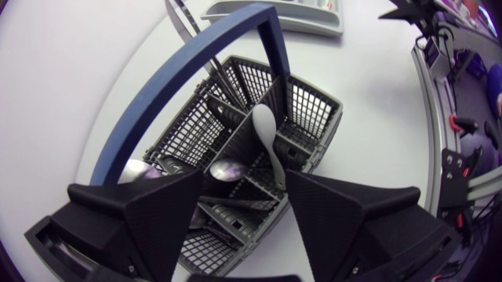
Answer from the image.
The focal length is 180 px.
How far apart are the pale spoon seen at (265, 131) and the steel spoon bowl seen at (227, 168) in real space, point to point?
4.9 cm
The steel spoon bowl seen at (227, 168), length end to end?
3.4 cm
